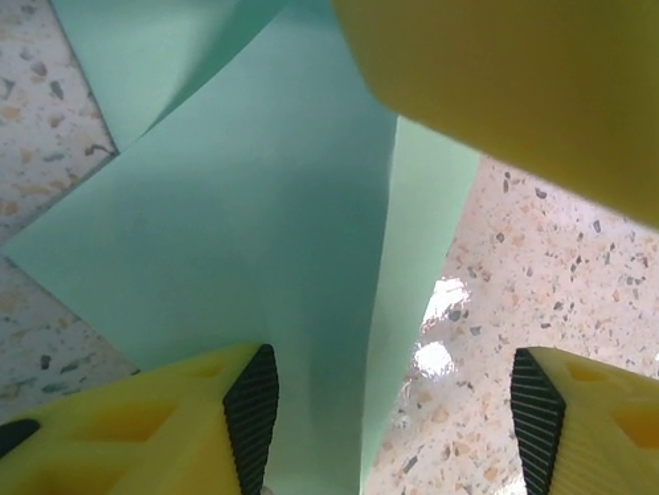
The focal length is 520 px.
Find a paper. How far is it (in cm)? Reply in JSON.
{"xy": [233, 228], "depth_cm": 9.8}
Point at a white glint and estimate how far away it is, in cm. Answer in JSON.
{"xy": [433, 360], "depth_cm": 11.7}
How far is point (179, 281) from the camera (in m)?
0.09
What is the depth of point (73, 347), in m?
0.09
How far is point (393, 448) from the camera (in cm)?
11.2
